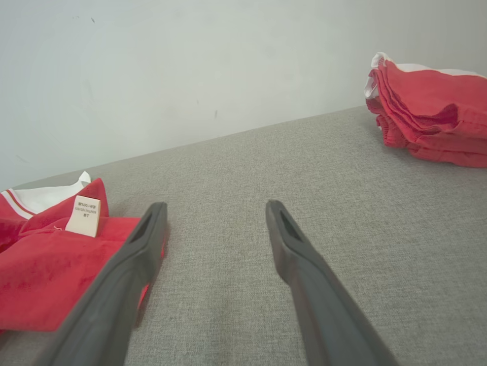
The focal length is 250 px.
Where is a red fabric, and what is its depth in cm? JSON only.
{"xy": [451, 117], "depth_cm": 18.6}
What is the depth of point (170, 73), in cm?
52.7
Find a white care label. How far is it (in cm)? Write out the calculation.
Pixel: (83, 220)
Edges: (80, 233), (88, 197)
Size in pixels = √((88 - 80)² + (233 - 197)²) = 37 px
Actual size ≈ 3.1 cm
Depth = focal length × actual size / size in pixels = 250 × 3.1 / 37 = 20.9 cm
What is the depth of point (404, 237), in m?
0.176
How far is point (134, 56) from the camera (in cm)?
51.4
